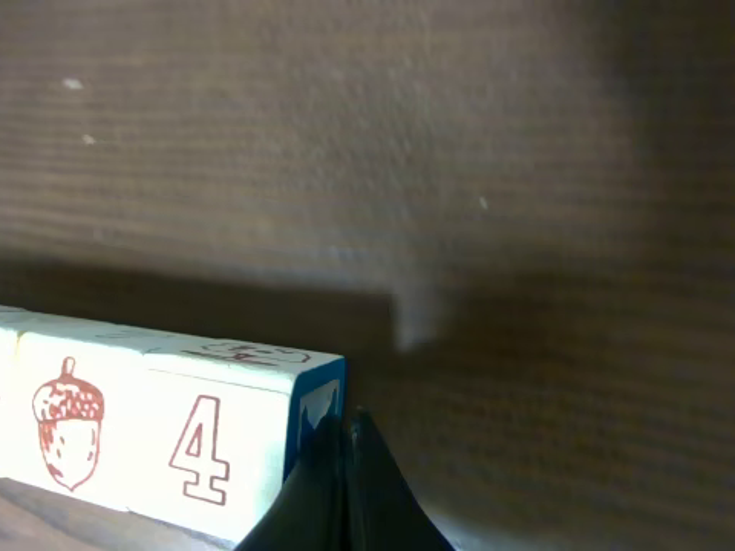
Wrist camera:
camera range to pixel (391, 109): 11 cm
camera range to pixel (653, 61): 10 cm
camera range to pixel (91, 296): 13 cm
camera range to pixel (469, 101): 11 cm
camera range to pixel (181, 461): 8 cm
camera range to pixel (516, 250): 10 cm
